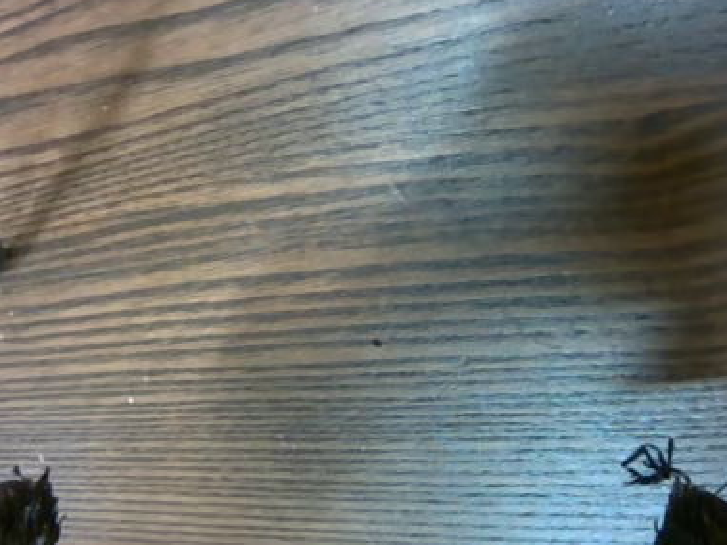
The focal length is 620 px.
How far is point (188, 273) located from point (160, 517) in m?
0.073

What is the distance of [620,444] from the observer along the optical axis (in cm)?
12.1

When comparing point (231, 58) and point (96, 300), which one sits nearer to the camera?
point (231, 58)

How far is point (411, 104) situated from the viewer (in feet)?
0.377

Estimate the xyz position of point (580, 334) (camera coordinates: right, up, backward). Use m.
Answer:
(0.041, -0.012, -0.118)

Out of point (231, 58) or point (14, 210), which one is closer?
point (231, 58)

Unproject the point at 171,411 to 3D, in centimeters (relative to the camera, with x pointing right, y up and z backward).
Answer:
(-4.8, -3.5, -15.5)

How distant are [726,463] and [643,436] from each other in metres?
0.015

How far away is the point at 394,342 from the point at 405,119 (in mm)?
45

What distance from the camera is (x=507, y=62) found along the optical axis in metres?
0.108

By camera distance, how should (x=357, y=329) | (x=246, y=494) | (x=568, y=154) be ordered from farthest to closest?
(x=246, y=494) → (x=357, y=329) → (x=568, y=154)

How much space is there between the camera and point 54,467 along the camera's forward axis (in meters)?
0.175

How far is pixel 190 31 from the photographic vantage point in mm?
124

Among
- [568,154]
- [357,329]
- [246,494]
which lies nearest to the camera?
[568,154]

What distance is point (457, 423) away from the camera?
13.1cm

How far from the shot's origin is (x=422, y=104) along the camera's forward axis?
11.4 centimetres

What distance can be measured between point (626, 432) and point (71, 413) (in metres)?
0.138

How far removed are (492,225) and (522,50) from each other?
1.21 inches

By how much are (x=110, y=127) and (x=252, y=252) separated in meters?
0.042

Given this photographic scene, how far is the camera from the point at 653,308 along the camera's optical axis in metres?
0.112

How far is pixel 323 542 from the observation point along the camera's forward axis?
0.499 ft

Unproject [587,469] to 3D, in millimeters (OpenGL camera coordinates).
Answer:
(46, -40, -125)

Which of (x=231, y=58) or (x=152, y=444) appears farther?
(x=152, y=444)
